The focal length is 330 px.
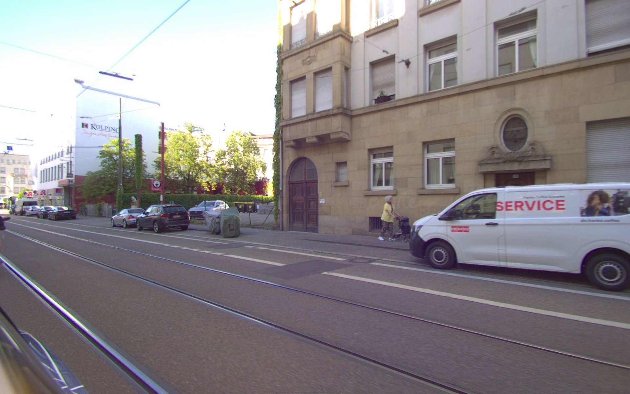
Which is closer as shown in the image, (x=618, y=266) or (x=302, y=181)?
(x=618, y=266)

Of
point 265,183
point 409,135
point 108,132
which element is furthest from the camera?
point 265,183

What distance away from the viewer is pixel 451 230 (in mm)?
7751

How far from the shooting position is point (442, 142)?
12.5m

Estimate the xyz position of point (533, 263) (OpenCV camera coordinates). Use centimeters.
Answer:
(446, 131, 675)

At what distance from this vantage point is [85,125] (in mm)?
44414

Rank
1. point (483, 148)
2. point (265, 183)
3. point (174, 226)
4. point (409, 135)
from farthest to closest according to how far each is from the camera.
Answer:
point (265, 183) → point (174, 226) → point (409, 135) → point (483, 148)

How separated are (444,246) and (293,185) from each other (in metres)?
10.3

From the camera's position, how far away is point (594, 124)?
9382 mm

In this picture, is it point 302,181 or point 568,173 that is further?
point 302,181

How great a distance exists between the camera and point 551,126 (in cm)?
981

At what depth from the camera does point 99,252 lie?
10.4 meters

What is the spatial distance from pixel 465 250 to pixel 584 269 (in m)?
2.08

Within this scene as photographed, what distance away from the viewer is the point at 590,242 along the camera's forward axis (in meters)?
6.14

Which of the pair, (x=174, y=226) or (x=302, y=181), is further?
(x=174, y=226)

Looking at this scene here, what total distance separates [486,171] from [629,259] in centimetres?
546

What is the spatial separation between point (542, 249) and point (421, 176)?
600 cm

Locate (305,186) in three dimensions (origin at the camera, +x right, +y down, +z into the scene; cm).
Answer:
(-46, -50, 1649)

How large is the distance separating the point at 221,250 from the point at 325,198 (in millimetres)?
5834

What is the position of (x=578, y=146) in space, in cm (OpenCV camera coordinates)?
(748, -139, 940)

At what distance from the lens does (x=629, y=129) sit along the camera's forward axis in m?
8.95

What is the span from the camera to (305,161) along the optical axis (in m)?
16.6

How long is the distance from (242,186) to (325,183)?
4088cm
